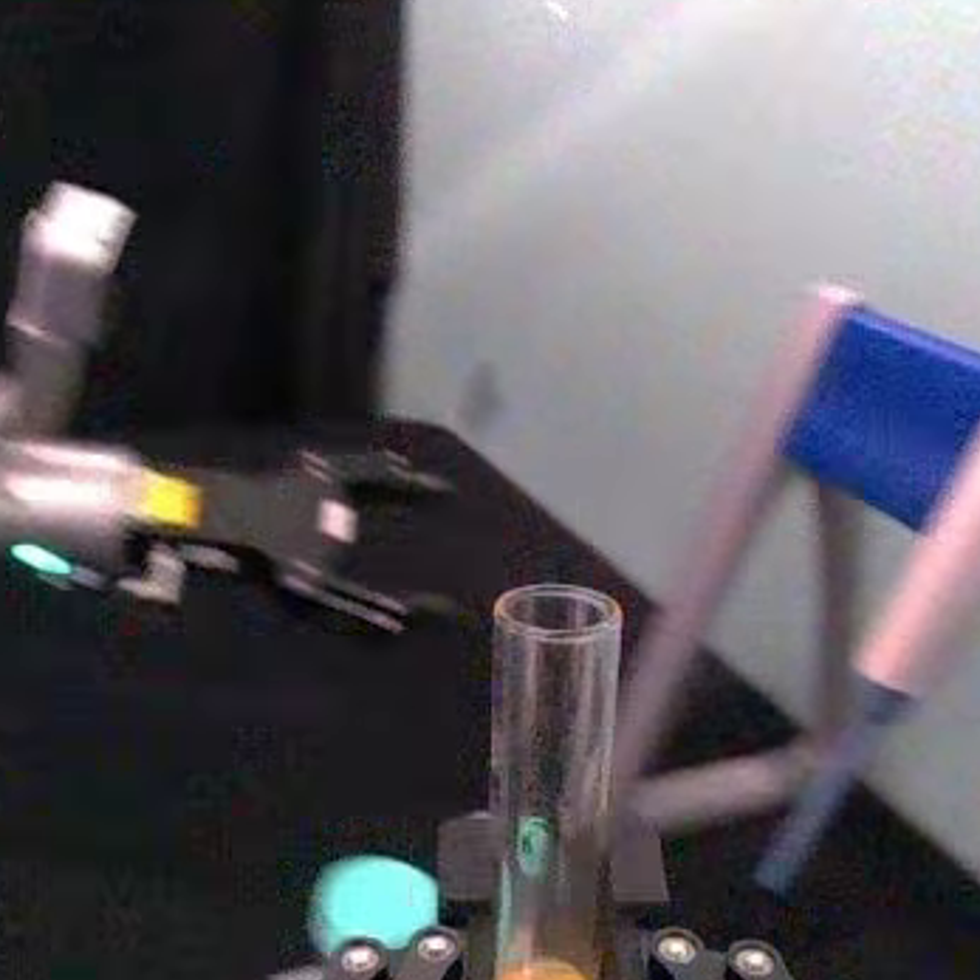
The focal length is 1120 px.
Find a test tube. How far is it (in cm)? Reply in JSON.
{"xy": [554, 662], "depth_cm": 13.3}
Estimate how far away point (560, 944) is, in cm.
14.0
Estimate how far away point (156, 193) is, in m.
1.00
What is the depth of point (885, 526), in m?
0.58
